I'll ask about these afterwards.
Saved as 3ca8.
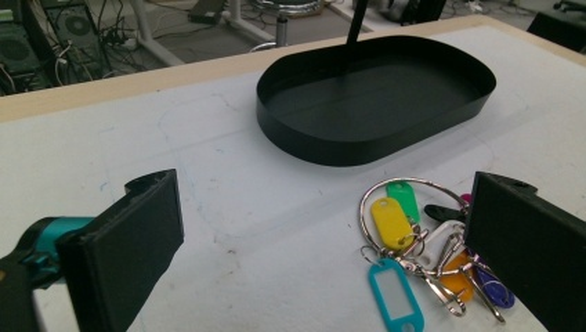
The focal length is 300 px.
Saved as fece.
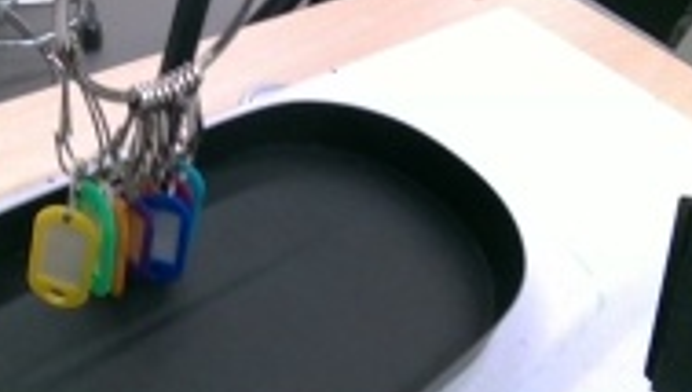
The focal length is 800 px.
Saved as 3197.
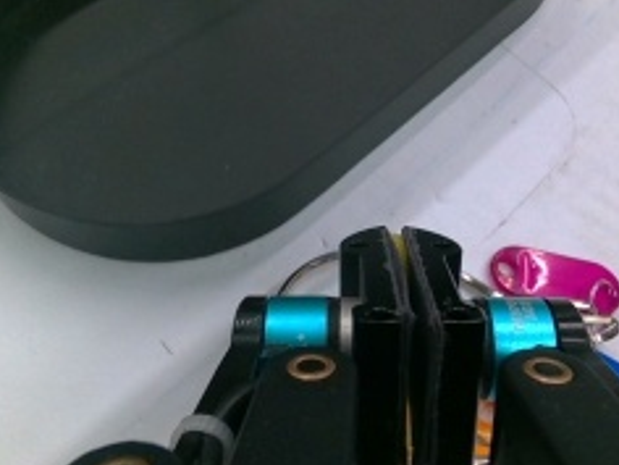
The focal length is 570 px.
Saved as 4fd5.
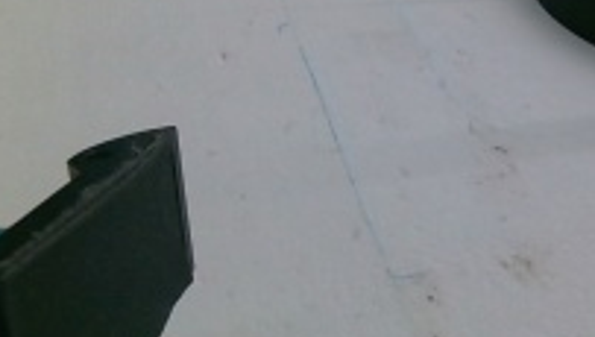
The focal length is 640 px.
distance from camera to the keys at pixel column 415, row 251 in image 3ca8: 8.2 inches.
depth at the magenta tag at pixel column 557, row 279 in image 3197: 8.0 inches.
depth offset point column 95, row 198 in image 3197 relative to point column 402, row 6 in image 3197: -2.0 inches.
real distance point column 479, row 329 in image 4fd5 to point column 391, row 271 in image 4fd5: 1.3 inches.
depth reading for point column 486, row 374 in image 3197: 3.2 inches.
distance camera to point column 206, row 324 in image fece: 13.0 inches.
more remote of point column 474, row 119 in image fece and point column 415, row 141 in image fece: Point column 474, row 119 in image fece.
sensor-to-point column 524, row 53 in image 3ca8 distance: 19.1 inches.
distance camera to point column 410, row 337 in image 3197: 3.3 inches.
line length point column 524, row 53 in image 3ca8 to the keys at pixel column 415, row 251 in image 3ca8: 18.6 inches.
